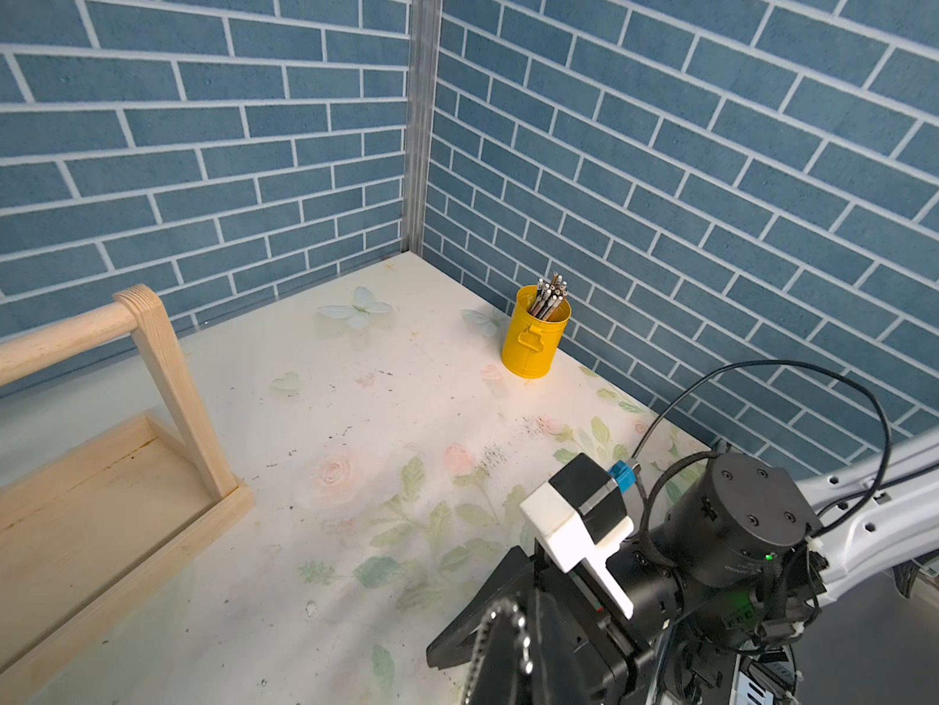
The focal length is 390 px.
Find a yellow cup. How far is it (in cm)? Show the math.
Location: (532, 336)
Endpoints: (510, 324), (558, 342)
Size in pixels = √((558 - 510)² + (342 - 324)²) = 51 px
Real size ≈ 8.2 cm
Distance = focal length × real size / size in pixels = 390 × 8.2 / 51 = 62.7 cm
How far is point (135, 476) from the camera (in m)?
0.412
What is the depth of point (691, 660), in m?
0.423
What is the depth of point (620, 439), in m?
0.639
